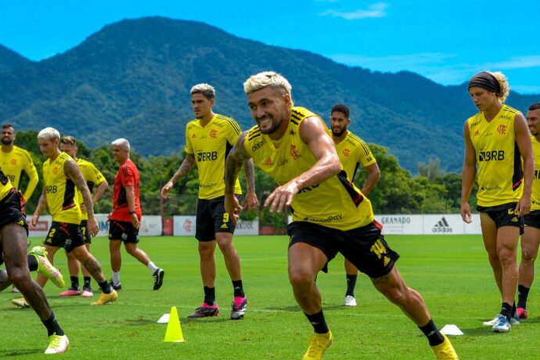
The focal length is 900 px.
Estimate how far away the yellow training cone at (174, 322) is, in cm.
857.0
